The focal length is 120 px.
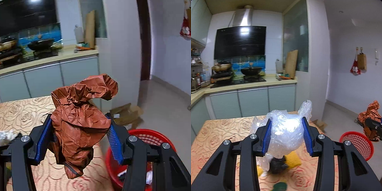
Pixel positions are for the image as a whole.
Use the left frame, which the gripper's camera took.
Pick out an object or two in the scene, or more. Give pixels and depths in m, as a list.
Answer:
- crumpled brown paper bag [80,124]: 0.094 m
- basket [147,134]: 0.342 m

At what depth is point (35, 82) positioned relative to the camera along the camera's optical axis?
1.02 m

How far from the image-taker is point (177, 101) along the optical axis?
5.021ft

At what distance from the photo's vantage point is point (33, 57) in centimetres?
108.9

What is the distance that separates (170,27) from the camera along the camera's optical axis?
4.688 ft

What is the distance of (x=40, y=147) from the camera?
69 mm

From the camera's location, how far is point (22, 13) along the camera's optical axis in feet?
3.17

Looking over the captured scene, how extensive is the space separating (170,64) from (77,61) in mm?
1662

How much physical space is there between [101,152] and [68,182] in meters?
0.12

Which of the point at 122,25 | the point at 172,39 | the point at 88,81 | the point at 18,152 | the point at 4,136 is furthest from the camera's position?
the point at 172,39

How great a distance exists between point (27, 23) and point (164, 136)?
5.356 ft

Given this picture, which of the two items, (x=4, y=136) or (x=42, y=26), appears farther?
(x=42, y=26)

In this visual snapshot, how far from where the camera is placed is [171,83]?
1.84 m

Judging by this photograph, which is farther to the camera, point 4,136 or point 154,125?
point 154,125

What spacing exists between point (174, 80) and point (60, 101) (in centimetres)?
219.9

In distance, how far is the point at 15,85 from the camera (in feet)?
3.14

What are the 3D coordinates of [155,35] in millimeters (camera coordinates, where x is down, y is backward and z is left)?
(-1087, -1820, -1188)

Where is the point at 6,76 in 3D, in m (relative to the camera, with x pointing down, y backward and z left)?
(-0.176, -0.885, 0.847)
